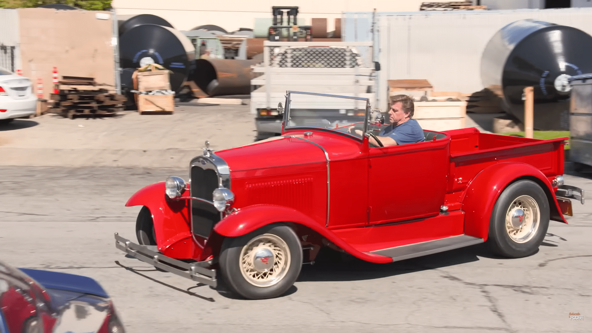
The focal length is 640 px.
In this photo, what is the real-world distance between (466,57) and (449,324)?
53.5 ft

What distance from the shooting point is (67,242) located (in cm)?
668

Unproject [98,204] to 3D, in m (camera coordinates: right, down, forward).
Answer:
(-2.67, 0.51, 8.62)

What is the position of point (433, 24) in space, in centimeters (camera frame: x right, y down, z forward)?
(419, -435, 1950)

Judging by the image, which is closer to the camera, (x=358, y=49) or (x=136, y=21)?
(x=358, y=49)

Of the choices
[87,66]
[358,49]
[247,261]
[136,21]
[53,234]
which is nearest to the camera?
[247,261]

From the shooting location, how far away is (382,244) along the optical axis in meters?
5.70

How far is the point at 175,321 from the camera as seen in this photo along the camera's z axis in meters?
4.55

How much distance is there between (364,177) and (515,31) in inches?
467

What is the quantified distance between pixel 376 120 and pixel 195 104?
50.8ft

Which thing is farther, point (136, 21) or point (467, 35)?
point (136, 21)

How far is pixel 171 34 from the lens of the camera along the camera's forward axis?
19.8 meters

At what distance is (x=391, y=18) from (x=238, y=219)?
51.7 feet

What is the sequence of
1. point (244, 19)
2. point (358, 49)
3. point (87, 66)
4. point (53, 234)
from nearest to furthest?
1. point (53, 234)
2. point (358, 49)
3. point (87, 66)
4. point (244, 19)

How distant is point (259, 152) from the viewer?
211 inches

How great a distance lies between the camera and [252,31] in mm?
32844

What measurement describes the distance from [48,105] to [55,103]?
1.83 ft

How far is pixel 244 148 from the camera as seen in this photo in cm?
552

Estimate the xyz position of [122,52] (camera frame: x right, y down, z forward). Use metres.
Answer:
(-5.29, -3.48, 19.41)

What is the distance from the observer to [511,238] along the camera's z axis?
20.4 feet

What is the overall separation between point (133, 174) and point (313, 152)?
20.8ft

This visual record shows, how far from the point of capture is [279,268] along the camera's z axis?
5062mm
